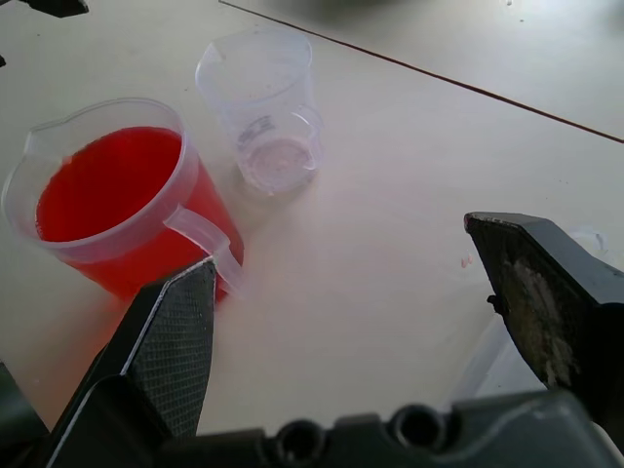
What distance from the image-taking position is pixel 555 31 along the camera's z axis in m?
0.33

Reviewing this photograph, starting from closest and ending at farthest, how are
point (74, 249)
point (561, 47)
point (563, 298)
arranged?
point (563, 298) → point (74, 249) → point (561, 47)

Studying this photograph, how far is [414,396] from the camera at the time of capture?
189 mm

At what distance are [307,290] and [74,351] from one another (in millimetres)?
139

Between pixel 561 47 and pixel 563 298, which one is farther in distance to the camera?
pixel 561 47

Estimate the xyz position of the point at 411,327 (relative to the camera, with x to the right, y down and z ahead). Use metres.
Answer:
(0.056, 0.051, 0.208)

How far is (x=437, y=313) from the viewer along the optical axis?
0.693 feet

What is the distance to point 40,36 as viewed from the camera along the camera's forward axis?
0.41 metres

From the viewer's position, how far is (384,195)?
25.6 centimetres

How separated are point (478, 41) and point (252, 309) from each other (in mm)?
299

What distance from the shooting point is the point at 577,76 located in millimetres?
298

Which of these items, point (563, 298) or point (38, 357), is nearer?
point (563, 298)

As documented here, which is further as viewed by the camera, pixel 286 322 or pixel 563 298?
pixel 286 322

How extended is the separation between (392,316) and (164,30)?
369mm

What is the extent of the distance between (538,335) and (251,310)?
6.62 inches

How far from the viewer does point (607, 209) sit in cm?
23.4

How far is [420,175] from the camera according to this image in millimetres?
261

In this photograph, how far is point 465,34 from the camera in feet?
1.11

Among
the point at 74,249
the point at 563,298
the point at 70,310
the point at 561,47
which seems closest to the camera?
the point at 563,298

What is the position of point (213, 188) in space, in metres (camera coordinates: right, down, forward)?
(-0.053, -0.025, 0.216)

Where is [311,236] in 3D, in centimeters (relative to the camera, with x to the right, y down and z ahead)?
(0.2, 0.2, 24.5)

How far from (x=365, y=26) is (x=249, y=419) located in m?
0.34
